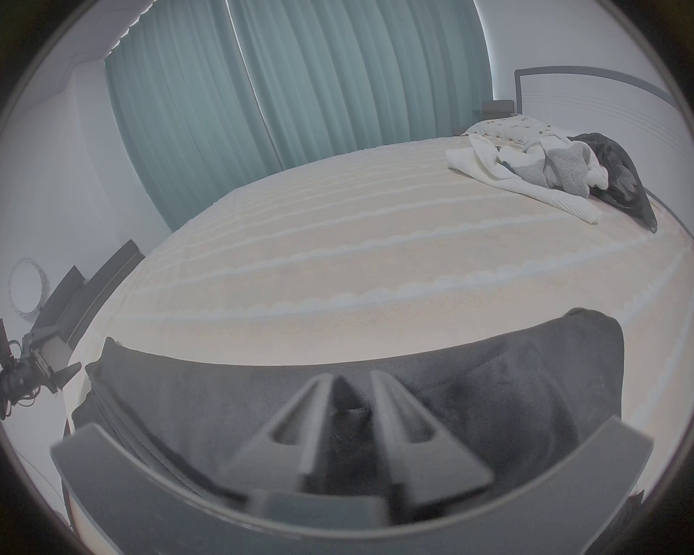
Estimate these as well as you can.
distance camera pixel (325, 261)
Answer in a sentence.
The estimated depth of pixel (325, 261) from the camera is 20.1 cm.
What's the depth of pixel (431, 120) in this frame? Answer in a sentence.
Pixel (431, 120) sits 103.8 cm from the camera.
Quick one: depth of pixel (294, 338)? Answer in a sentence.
The distance between the lens and pixel (294, 338) is 13.9 cm.
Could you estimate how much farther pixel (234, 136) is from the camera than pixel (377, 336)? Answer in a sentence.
The additional distance from the camera to pixel (234, 136), beyond pixel (377, 336), is 97.1 cm.
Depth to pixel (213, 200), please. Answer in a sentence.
The distance from the camera to pixel (213, 200) is 147.1 cm.
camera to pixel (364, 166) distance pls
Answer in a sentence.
In this image, the depth of pixel (364, 166) is roughly 53.3 cm.
